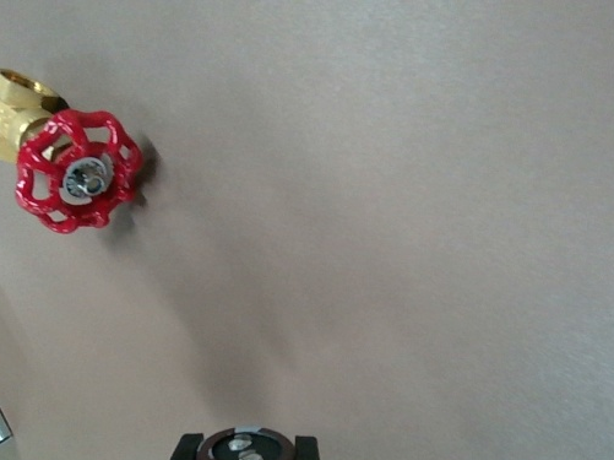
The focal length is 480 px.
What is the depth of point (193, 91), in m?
0.193
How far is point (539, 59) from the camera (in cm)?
15.6
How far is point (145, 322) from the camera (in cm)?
22.8
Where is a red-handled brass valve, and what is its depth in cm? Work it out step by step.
Pixel: (68, 156)
Endpoints: (28, 211), (73, 110)
Span in the image = √((73 - 28)² + (211 - 110)²) = 111 px
Physical span ≈ 4.1 cm
Depth = focal length · physical span / span in the image = 480 · 4.1 / 111 = 17.7 cm
